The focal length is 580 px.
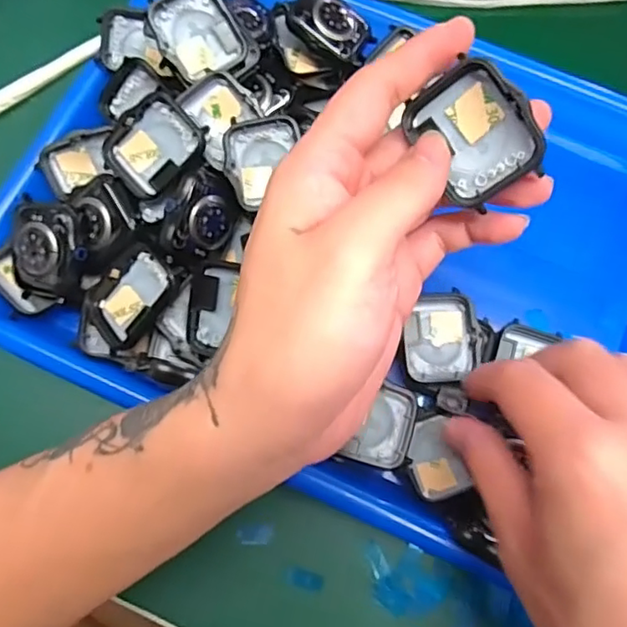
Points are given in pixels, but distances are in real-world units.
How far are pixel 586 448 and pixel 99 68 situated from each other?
0.950 ft

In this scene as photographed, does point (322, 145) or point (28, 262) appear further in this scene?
point (28, 262)

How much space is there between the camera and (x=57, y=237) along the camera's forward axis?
26.9cm

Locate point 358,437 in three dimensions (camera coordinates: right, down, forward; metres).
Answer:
(0.021, 0.056, 0.269)

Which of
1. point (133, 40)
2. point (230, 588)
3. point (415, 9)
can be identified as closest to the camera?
point (230, 588)

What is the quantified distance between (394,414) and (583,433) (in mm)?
103

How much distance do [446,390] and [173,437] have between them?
13.5 cm

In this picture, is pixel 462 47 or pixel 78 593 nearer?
pixel 462 47

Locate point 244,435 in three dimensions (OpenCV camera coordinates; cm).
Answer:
(-2.0, 3.6, 17.8)

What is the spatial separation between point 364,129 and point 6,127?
244 millimetres

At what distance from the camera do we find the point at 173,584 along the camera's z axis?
0.878 feet

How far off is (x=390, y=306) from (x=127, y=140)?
0.573ft

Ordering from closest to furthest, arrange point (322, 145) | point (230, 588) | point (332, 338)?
point (332, 338) → point (322, 145) → point (230, 588)

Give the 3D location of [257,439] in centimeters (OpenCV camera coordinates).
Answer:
(-1.7, 3.8, 18.0)

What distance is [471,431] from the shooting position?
0.24 metres

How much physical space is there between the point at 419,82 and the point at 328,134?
1.55 inches

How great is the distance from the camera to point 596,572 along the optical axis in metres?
0.17

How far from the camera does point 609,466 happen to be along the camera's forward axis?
0.17m

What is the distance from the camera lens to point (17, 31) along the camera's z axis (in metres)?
0.36

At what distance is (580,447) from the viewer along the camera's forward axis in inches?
6.97

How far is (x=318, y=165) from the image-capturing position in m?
0.18

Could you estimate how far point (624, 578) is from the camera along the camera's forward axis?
0.17 metres

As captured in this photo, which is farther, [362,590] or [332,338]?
[362,590]
